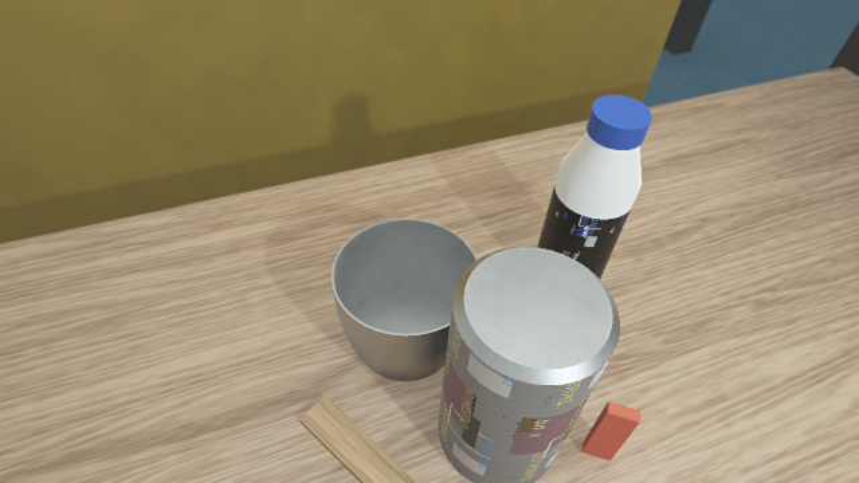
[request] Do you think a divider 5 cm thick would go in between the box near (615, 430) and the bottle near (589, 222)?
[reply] Yes
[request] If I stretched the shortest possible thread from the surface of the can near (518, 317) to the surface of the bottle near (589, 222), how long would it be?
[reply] 7 cm
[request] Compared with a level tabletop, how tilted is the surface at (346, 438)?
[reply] 0 degrees
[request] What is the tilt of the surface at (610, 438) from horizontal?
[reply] 90 degrees
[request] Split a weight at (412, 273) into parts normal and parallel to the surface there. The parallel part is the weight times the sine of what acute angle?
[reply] 78 degrees
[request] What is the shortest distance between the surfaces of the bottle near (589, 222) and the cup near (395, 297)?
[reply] 6 cm
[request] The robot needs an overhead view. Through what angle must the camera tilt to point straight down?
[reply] 42 degrees
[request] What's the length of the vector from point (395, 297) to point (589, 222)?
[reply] 13 cm
